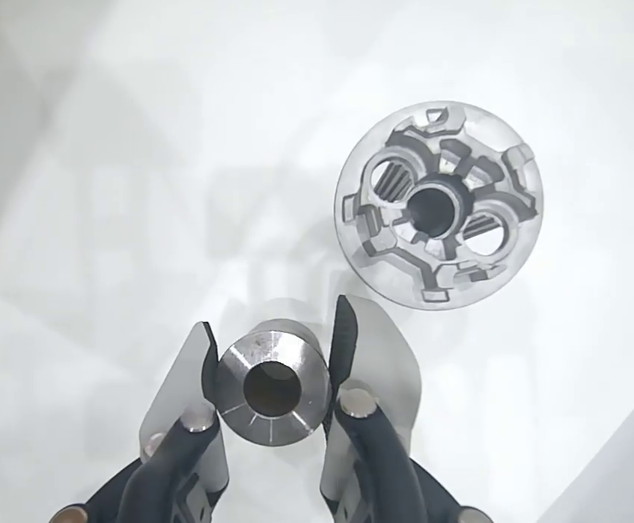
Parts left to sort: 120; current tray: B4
<question>Tell me the distance from the viewpoint to the spot at column 576, row 202. (Unit: cm) Just the number.</question>
<answer>15.5</answer>
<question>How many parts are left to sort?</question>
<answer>There are 120 parts left to sort.</answer>
<question>distance camera the round metal hub at column 437, row 205
(Unit: cm) Just the number.</question>
<answer>10.3</answer>
<question>the depth at the small metal cylinder at column 273, row 391? (Unit: cm) Just the number.</question>
<answer>10.1</answer>
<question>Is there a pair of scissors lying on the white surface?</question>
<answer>No, there are no scissors in view.</answer>
<question>What depth would a depth sensor at the camera report for the spot at column 111, row 447? (Unit: cm) Just the number.</question>
<answer>16.1</answer>
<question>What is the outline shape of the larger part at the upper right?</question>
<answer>Round, like a disc</answer>
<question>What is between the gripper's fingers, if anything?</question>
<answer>A metal cylinder with a hole</answer>
